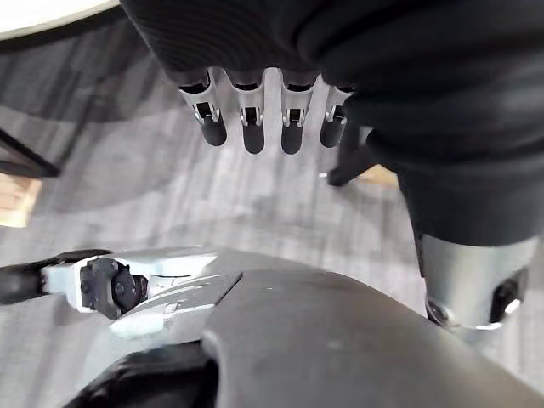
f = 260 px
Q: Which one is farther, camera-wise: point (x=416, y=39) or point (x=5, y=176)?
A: point (x=5, y=176)
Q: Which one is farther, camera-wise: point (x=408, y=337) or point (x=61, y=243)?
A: point (x=61, y=243)
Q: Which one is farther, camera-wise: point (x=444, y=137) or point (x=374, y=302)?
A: point (x=374, y=302)
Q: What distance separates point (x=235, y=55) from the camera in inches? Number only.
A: 3.0
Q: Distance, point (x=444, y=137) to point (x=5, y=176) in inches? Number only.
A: 34.8
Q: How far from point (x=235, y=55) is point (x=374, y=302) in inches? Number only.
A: 4.2
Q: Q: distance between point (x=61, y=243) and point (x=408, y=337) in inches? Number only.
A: 29.2
